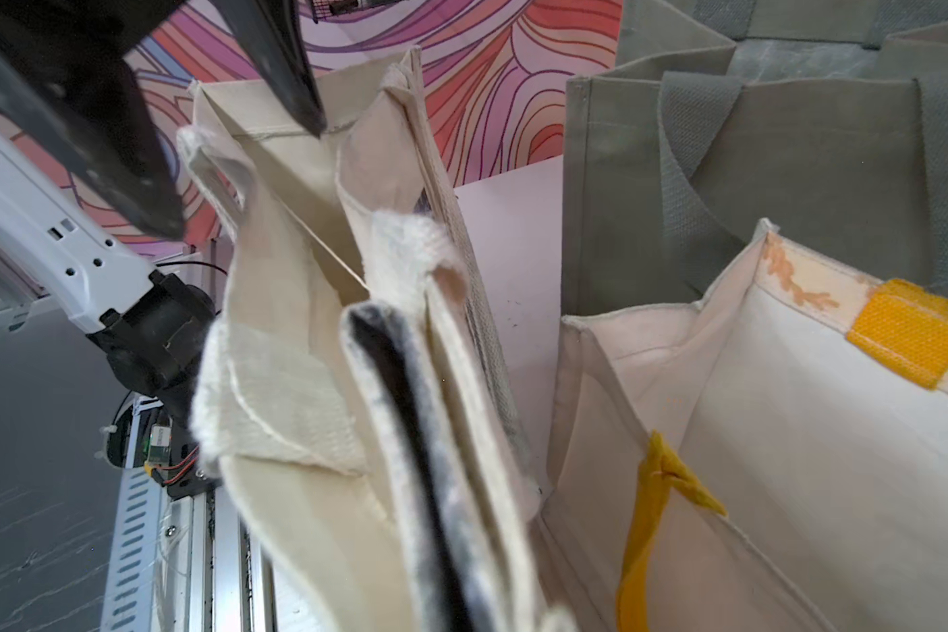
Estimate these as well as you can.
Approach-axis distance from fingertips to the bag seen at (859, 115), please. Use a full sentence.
Depth-wise, along the approach, the bag seen at (859, 115) lies in front of the fingers by 197 mm.

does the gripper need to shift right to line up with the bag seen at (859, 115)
Yep.

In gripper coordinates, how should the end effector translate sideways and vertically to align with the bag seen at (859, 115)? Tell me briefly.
Go 192 mm to the right and 80 mm up.

